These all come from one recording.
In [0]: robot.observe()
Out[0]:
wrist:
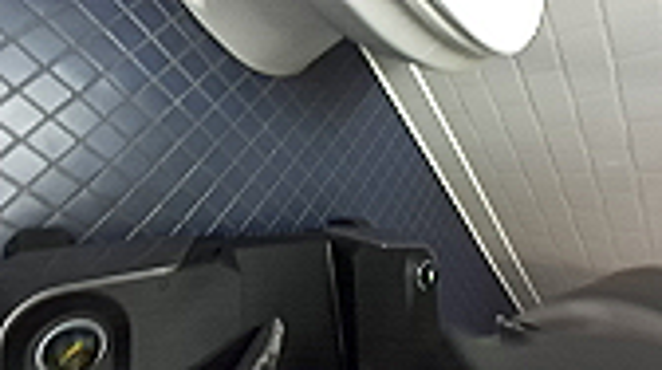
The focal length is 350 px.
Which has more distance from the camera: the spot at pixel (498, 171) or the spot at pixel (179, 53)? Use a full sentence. Comparing the spot at pixel (179, 53) with the spot at pixel (498, 171), the object at greater depth is the spot at pixel (498, 171).
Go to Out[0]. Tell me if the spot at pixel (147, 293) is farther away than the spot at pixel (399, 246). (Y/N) N
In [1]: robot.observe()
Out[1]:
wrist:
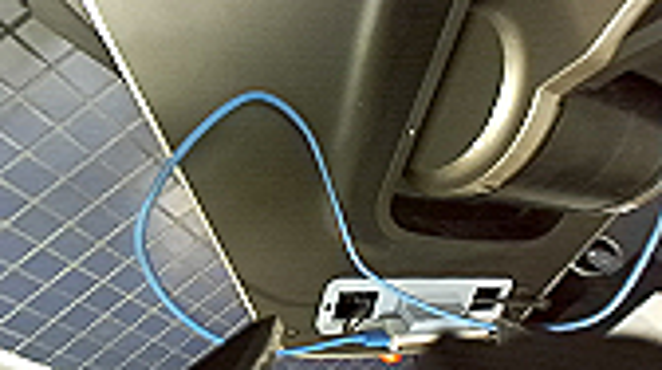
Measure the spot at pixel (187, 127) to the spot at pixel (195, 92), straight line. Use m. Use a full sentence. Going straight from the spot at pixel (187, 127) to the spot at pixel (195, 92) covers 0.021 metres.
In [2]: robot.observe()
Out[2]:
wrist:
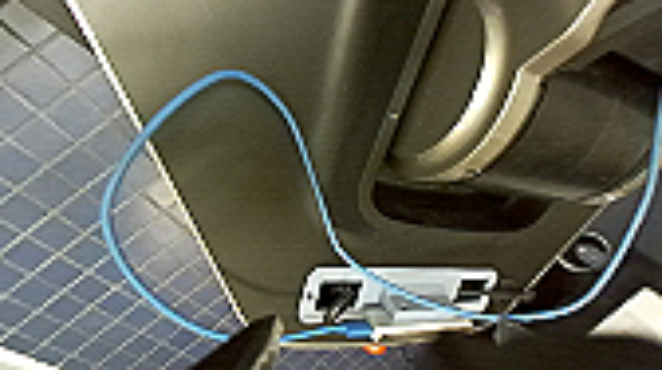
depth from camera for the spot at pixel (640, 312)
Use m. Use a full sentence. From the viewpoint of this photo, the spot at pixel (640, 312) is 0.805 metres away.
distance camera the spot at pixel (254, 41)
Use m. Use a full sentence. The spot at pixel (254, 41) has a depth from the camera of 0.208 metres.
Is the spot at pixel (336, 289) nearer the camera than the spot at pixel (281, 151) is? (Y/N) N
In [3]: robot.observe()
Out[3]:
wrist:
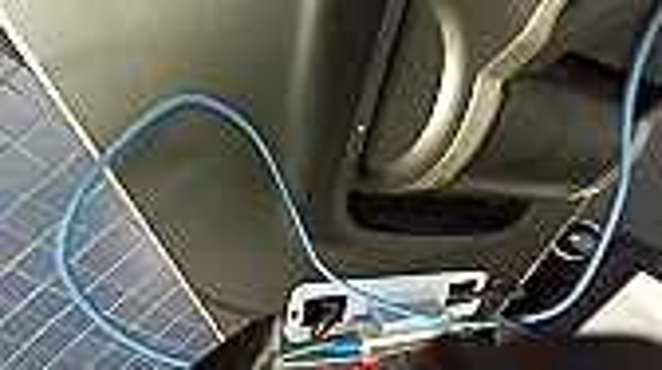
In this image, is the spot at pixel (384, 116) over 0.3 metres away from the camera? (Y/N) N
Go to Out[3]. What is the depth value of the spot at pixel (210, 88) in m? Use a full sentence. The depth of the spot at pixel (210, 88) is 0.208 metres.
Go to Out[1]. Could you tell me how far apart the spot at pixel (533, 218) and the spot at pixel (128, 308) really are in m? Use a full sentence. The spot at pixel (533, 218) and the spot at pixel (128, 308) are 0.649 metres apart.
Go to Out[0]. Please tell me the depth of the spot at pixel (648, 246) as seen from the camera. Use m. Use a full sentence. The spot at pixel (648, 246) lies at roughly 0.752 metres from the camera.
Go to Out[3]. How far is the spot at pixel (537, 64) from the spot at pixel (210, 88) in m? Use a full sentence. Measured point to point, the spot at pixel (537, 64) and the spot at pixel (210, 88) are 0.172 metres apart.
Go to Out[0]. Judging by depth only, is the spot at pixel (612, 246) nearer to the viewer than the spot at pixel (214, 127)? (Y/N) N
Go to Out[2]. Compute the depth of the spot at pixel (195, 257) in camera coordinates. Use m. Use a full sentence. The spot at pixel (195, 257) appears at a camera distance of 0.634 metres.
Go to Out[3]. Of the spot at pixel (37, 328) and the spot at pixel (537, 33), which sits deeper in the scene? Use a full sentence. Of the pair the spot at pixel (37, 328) and the spot at pixel (537, 33), the one farther out is the spot at pixel (37, 328).
